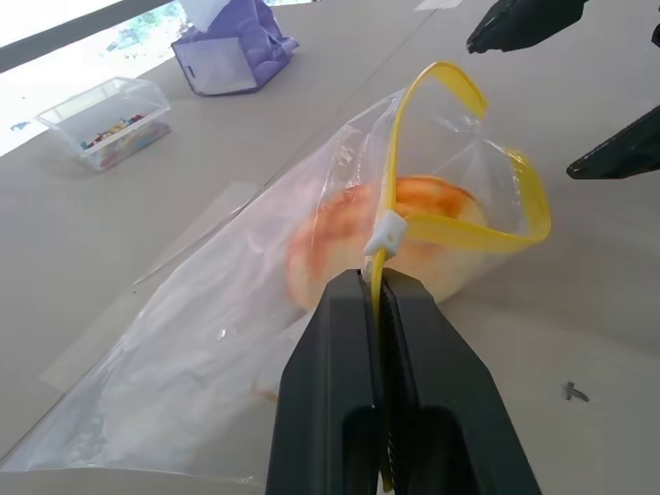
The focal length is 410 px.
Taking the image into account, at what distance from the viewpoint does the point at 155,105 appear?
0.425 m

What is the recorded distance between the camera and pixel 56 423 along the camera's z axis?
0.193 metres

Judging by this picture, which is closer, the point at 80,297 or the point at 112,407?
the point at 112,407

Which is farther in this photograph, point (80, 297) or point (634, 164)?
point (80, 297)

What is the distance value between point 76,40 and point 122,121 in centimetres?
40.2

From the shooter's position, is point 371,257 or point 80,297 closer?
point 371,257

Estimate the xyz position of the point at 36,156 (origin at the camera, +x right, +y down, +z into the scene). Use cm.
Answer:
(-33.8, -11.3, 46.6)

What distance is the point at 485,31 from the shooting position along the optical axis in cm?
16.9

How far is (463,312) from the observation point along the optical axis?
0.584 ft

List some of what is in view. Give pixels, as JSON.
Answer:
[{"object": "clear plastic bag", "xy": [197, 352]}]

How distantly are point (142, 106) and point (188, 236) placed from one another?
23.8cm

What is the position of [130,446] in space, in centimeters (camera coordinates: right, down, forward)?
(-8.5, 8.3, 17.3)

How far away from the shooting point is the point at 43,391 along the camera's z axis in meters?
0.209

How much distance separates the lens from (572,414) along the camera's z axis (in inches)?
5.54

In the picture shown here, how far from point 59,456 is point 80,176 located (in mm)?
303

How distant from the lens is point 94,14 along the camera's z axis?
699 millimetres

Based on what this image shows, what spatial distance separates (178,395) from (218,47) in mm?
373

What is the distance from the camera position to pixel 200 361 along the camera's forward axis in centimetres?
19.6
